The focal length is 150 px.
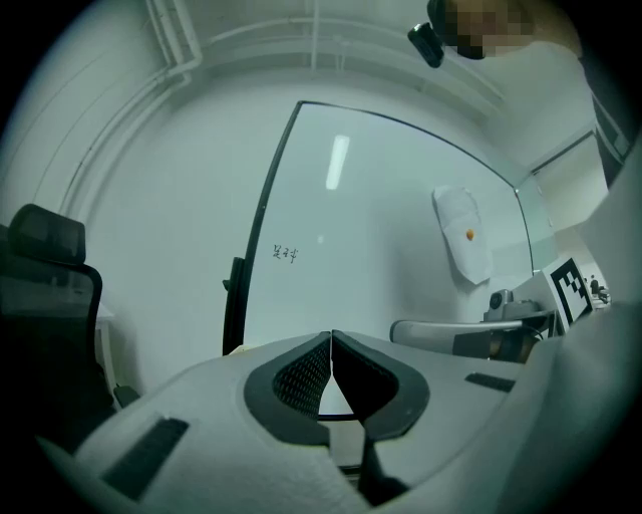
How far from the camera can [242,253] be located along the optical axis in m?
0.281

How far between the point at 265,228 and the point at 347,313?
0.776 ft

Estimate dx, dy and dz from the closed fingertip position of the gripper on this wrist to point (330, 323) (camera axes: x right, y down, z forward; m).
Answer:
(0.002, 0.074, 0.164)

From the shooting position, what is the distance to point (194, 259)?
26.9 cm

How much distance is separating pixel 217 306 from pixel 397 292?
0.372 metres

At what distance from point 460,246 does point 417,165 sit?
268 millimetres

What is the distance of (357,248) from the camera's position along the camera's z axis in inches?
12.06

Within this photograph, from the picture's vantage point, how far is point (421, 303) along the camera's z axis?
0.297 metres

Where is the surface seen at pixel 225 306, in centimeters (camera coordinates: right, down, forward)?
(-19.7, 9.8, 26.0)

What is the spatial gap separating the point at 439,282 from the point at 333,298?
0.261 meters

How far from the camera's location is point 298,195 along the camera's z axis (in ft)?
1.036

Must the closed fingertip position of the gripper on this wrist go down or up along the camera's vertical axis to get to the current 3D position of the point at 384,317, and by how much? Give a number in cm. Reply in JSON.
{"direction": "down", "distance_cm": 7.0}

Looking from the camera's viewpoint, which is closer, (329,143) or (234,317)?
(234,317)

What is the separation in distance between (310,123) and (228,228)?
1.251 feet

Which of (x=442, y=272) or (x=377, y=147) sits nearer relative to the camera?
(x=442, y=272)

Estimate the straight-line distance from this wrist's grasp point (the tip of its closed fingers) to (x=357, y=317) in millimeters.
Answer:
191

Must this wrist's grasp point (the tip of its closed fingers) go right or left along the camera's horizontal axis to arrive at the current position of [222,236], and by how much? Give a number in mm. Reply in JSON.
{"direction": "left", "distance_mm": 227}

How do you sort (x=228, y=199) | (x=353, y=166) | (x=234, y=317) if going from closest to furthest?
1. (x=234, y=317)
2. (x=228, y=199)
3. (x=353, y=166)

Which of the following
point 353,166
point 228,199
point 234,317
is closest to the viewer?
point 234,317

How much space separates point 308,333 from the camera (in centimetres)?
26.7

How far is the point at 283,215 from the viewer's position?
0.304m

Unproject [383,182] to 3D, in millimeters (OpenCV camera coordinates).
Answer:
(147, -189, 345)

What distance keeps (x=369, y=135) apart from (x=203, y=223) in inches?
20.26

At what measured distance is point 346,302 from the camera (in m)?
0.284

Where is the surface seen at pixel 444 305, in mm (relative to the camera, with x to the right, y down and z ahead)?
(289, 118, 301)

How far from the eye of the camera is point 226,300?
0.262 meters

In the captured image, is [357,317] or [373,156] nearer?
[357,317]
